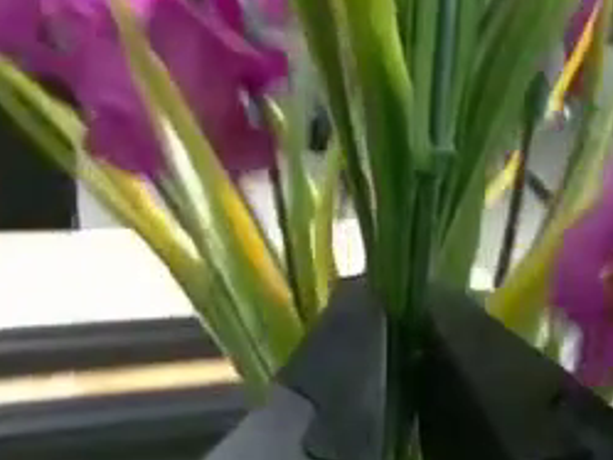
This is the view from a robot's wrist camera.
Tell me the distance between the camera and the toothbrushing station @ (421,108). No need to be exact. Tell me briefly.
I can't find the toothbrushing station in this picture.
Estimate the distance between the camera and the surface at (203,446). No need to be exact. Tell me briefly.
Somewhere near 0.37 m.
